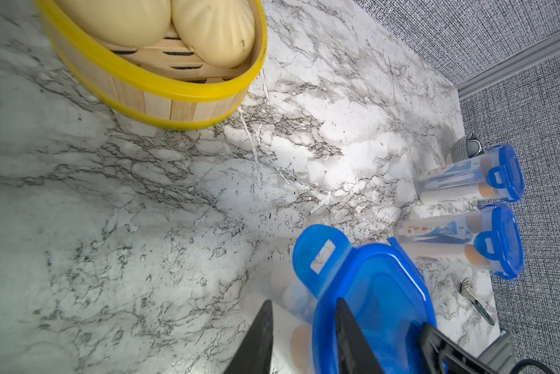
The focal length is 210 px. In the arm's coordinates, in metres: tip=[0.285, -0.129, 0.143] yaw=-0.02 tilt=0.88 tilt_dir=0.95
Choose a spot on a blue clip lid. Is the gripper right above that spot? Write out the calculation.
Blue clip lid: at (372, 275)
Spot straight below the gripper: (299, 308)
Gap right in the picture ≈ 0.040 m
Gap up in the picture ≈ 0.012 m
Picture right, in the arm's axes = (cos(yaw), sin(yaw)) = (cos(-0.02), sin(-0.02)) = (1.000, -0.020)
Picture up, in the arm's axes = (-sin(yaw), cos(yaw)) = (0.020, 1.000)
Move = gap right × picture right + gap up × picture up = 0.040 × (1.000, -0.020) + 0.012 × (0.020, 1.000) = (0.040, 0.011) m
New position = tip + move = (0.285, -0.129) + (0.040, 0.011) = (0.325, -0.118) m
Length of the move = √(0.040² + 0.011²) = 0.041 m
Lined up (within 0.02 m)? 0.041 ≥ 0.02, so no
